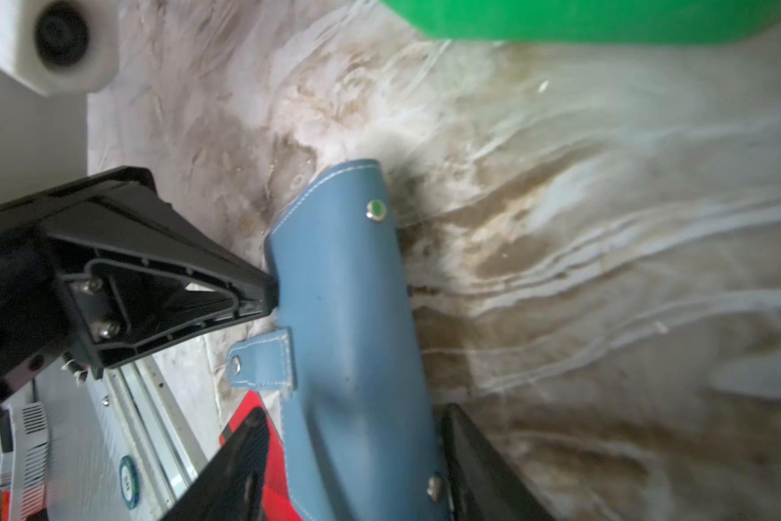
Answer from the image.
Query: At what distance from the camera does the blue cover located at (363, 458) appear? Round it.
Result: 8 cm
